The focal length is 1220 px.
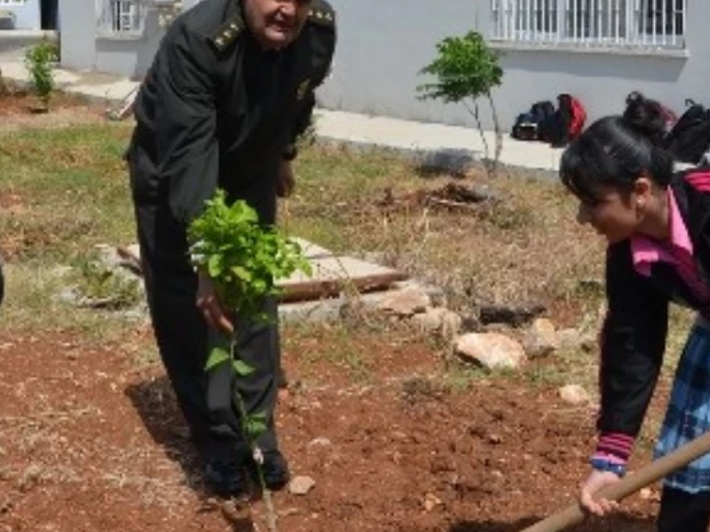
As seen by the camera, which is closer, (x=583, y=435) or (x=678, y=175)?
(x=678, y=175)

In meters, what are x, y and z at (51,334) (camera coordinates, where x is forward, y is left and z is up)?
(5.22, 1.29, -0.29)

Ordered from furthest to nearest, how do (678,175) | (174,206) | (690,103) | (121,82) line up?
1. (121,82)
2. (690,103)
3. (174,206)
4. (678,175)

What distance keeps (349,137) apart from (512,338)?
540cm

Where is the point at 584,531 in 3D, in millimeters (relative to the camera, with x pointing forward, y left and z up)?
(3471, -645, -741)

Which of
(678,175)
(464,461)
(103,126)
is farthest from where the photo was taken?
(103,126)

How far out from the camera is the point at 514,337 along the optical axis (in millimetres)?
5156

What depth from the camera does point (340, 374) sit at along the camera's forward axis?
4746 millimetres

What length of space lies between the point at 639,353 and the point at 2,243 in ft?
16.0

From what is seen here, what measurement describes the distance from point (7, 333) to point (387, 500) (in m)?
2.25

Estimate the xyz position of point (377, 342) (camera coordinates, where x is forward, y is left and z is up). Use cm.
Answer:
(511, -10, -32)

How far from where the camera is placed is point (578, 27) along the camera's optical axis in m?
9.18

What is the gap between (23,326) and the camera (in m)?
5.31

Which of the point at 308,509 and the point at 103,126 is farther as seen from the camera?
the point at 103,126

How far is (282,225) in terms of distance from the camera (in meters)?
7.30

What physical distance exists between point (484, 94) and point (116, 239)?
3.19 meters

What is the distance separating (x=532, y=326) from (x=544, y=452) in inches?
54.2

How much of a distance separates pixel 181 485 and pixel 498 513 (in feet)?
3.17

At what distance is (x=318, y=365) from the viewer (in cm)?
484

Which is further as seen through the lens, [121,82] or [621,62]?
[121,82]

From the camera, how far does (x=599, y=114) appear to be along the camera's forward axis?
8.95 m

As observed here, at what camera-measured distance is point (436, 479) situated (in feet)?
12.4

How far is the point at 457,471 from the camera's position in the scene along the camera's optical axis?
12.5 feet
